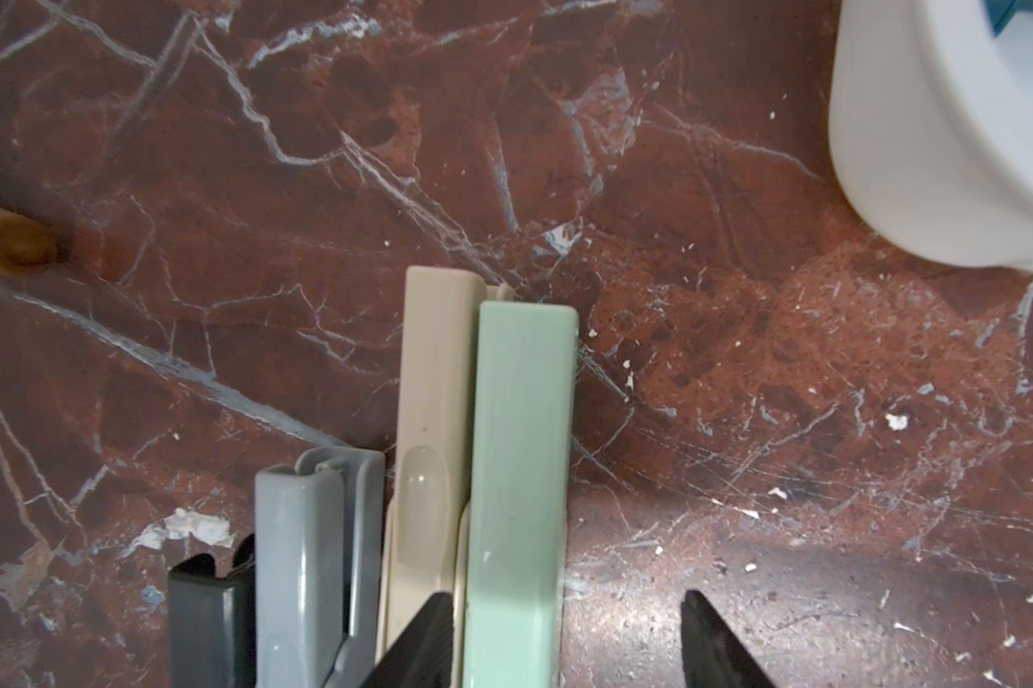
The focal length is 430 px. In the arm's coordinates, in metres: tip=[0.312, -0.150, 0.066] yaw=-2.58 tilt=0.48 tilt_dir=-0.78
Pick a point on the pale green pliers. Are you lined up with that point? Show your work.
Pale green pliers: pixel (515, 525)
Spot straight below the gripper: (582, 527)
Error right in the picture ≈ -0.016 m
Error up in the picture ≈ 0.011 m
Picture right, in the arm's axes = (cos(yaw), sin(yaw)) = (cos(-2.58), sin(-2.58)) = (-0.846, -0.533)
Picture up, in the arm's axes = (-sin(yaw), cos(yaw)) = (0.533, -0.846)
Move = error right · picture right + error up · picture up = -0.016 · (-0.846, -0.533) + 0.011 · (0.533, -0.846) = (0.019, -0.001) m
Goal = tip + move = (0.312, -0.150) + (0.019, -0.001) = (0.331, -0.151) m
Distance to move = √(0.019² + (-0.001)²) = 0.019 m
Lined up (within 0.02 m)? 0.019 < 0.02, so yes
